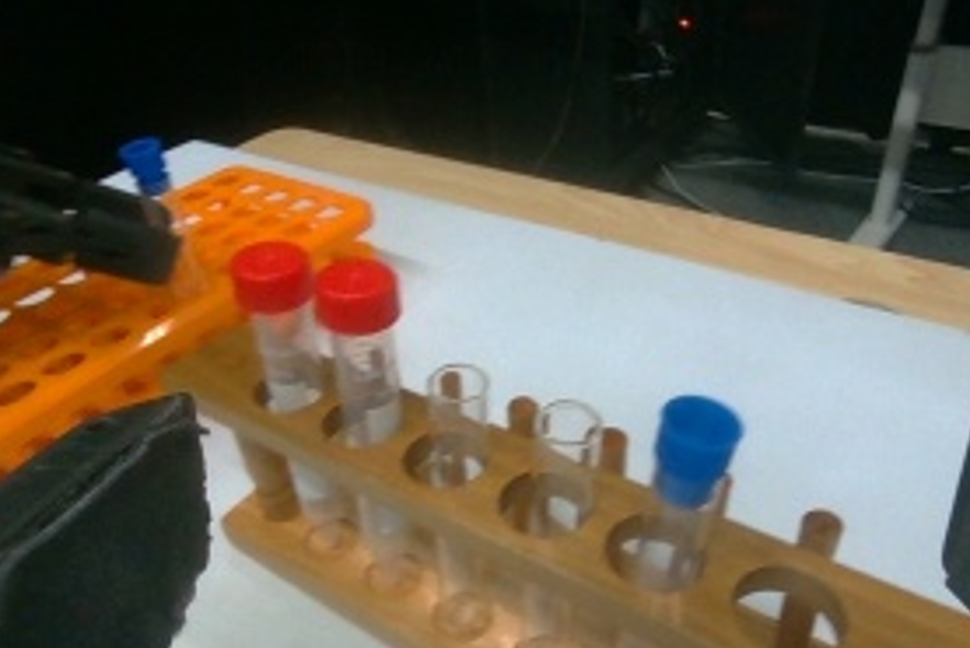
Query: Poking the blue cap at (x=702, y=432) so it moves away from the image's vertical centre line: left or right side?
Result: left
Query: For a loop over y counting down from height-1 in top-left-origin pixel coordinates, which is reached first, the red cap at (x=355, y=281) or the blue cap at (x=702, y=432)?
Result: the blue cap
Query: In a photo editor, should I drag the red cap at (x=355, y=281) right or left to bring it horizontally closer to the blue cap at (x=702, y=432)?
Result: right
